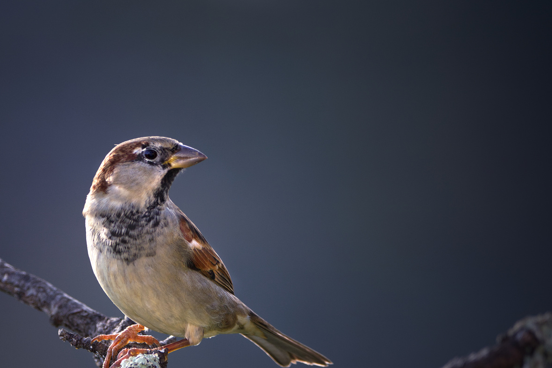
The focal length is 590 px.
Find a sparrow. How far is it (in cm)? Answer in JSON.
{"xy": [165, 259], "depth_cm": 24.6}
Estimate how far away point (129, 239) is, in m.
0.243
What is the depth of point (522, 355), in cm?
13.6
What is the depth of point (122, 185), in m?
0.254
